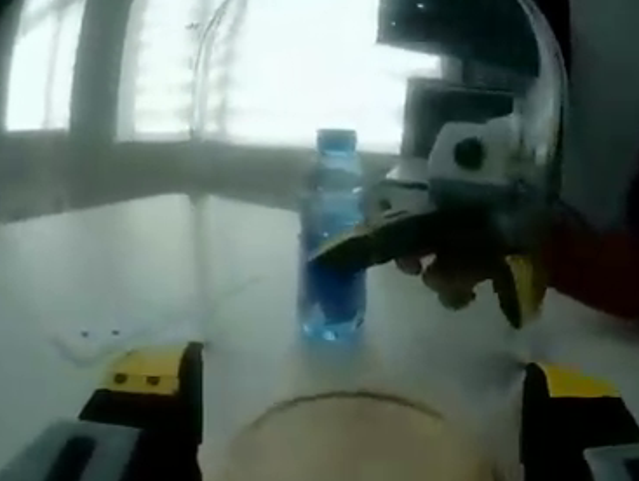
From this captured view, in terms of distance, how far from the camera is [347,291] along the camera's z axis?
364 millimetres

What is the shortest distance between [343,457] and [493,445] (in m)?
0.11

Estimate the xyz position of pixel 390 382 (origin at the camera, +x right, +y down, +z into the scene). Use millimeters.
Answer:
(59, 126, 305)

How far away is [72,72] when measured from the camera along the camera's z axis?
195.3 centimetres

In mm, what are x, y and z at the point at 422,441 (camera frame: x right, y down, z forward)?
(61, 132, 208)

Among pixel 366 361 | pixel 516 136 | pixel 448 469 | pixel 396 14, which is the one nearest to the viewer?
pixel 448 469

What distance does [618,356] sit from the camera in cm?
28.5

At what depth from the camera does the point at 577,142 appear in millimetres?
989

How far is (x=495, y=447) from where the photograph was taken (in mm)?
209

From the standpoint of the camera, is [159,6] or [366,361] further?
[159,6]

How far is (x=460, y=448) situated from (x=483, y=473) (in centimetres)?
2.6

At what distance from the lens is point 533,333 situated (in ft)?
1.21

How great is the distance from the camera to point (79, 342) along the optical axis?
32.3 cm

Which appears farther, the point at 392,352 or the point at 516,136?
the point at 392,352

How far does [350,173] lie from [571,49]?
1154 mm

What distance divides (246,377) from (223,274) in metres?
0.28

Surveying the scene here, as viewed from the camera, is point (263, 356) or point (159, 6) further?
point (159, 6)

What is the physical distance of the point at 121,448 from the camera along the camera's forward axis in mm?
56

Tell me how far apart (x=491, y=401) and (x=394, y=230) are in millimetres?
166

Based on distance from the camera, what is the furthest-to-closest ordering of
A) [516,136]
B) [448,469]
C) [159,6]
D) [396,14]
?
[159,6] → [396,14] → [516,136] → [448,469]

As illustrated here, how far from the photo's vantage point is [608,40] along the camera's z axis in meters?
0.83

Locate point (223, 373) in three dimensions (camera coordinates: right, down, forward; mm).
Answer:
(-89, 120, 313)

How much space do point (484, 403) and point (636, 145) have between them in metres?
1.21
